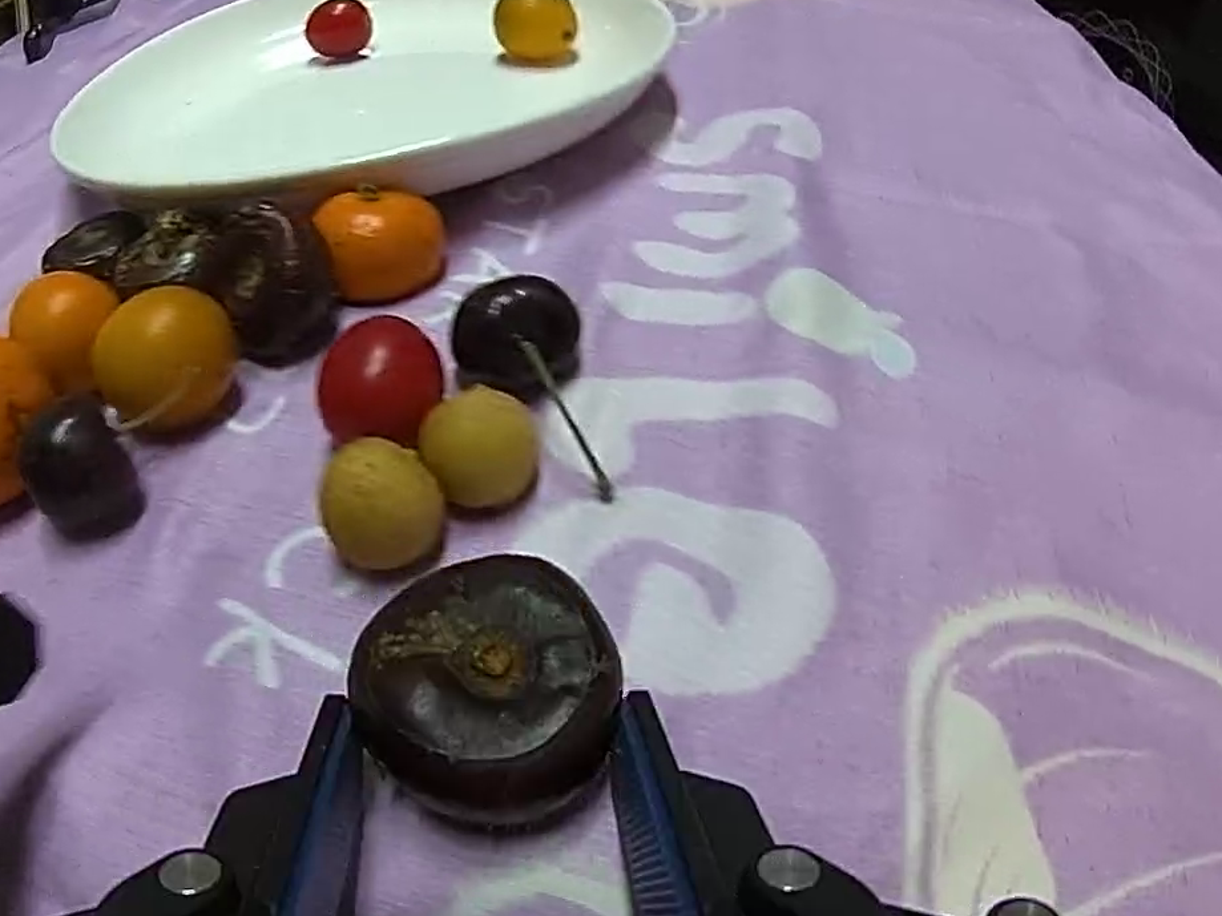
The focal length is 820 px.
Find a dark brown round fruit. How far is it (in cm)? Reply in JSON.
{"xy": [486, 684], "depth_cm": 11.2}
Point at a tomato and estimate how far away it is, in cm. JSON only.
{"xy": [382, 376], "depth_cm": 17.1}
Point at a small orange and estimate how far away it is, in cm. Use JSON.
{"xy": [382, 239], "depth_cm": 20.8}
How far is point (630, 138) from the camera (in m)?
0.28
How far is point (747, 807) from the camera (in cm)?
8.8
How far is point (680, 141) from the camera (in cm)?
27.1
